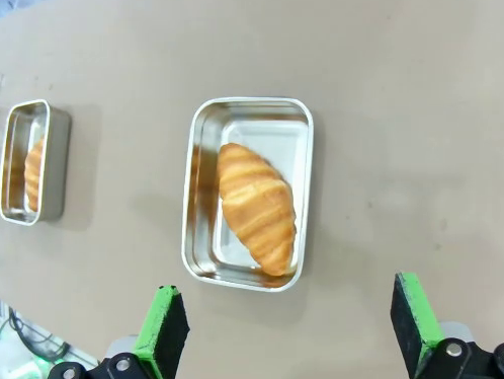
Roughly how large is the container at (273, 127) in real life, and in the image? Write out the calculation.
Real size ≈ 18.9 cm
Opposite edges: (240, 287), (253, 97)
Size in the image = √((253 − 240)² + (287 − 97)²) = 190 px
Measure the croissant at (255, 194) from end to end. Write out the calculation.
Real size ≈ 12.8 cm
Opposite edges: (248, 149), (269, 274)
Size in the image = √((269 − 248)² + (274 − 149)²) = 127 px
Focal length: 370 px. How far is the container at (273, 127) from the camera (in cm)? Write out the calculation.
Distance = focal length × real size / size in the image = 370 × 18.9 / 190 = 36.8 cm
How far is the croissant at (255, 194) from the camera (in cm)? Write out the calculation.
Distance = focal length × real size / size in the image = 370 × 12.8 / 127 = 37.3 cm
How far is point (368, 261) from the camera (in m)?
0.364
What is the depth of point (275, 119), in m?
0.388
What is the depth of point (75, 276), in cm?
47.9
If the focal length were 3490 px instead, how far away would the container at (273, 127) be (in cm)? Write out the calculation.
Distance = focal length × real size / size in the image = 3490 × 18.9 / 190 = 347.2 cm
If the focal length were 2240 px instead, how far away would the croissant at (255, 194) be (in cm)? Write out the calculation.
Distance = focal length × real size / size in the image = 2240 × 12.8 / 127 = 225.8 cm
